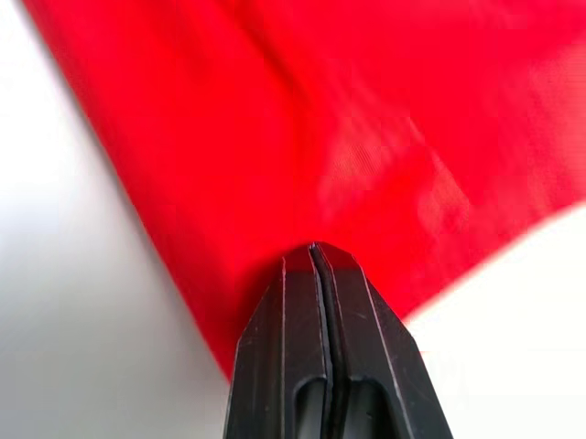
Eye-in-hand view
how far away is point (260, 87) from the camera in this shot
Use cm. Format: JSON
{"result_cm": 10.4}
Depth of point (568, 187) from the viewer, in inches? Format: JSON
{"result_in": 4.2}
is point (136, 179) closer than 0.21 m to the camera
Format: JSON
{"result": true}
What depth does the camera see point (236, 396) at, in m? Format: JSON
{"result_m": 0.054}
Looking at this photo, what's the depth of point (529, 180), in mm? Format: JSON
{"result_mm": 108}
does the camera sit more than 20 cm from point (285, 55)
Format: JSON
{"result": false}
